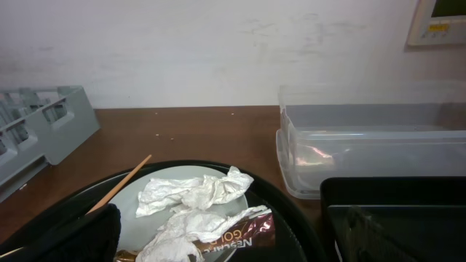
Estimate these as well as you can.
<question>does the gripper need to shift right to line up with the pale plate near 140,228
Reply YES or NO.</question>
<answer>NO</answer>
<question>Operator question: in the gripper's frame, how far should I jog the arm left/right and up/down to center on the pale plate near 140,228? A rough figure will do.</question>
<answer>The gripper should go 0.11 meters left and 0.16 meters down.</answer>
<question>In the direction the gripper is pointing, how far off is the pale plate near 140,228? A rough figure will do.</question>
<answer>About 0.14 meters, forward only.</answer>
